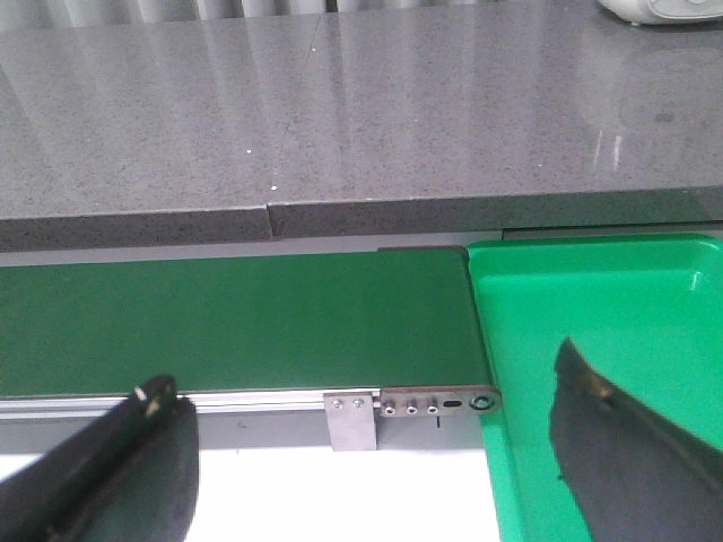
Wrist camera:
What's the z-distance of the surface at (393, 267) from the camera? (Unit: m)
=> 0.475
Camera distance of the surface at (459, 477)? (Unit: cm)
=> 40.2
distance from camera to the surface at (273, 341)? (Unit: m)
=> 0.420
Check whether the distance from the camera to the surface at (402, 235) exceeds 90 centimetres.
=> No
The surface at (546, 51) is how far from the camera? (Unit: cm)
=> 78.7
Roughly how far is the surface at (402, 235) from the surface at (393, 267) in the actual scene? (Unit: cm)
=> 7.2
